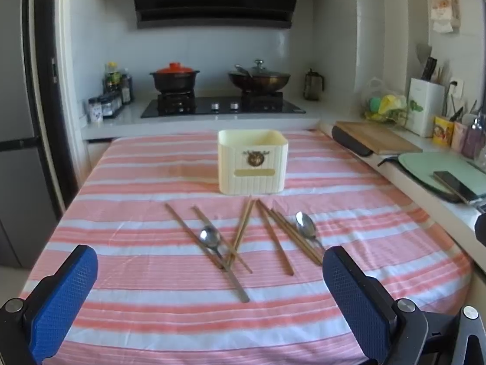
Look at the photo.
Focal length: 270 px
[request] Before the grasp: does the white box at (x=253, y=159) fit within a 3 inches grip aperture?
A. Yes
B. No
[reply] B. No
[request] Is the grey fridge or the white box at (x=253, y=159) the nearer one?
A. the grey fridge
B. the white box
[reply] B. the white box
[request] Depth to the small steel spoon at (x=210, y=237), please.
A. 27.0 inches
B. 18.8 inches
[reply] B. 18.8 inches
